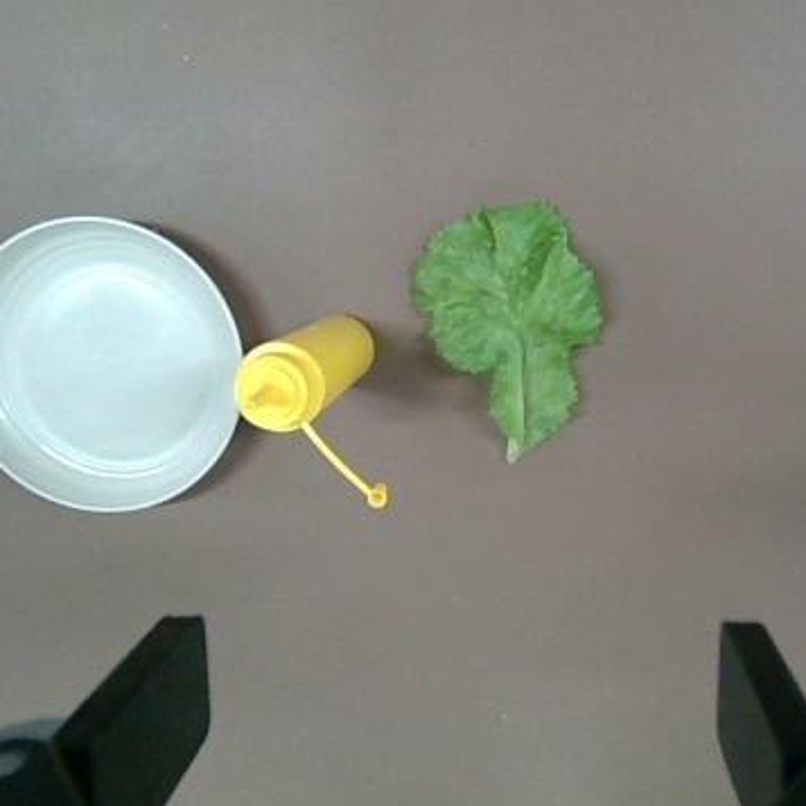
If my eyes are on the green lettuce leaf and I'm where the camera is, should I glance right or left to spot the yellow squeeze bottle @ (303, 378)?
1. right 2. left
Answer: 2
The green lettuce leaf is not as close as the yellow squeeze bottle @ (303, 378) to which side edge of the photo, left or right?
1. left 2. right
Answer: 1
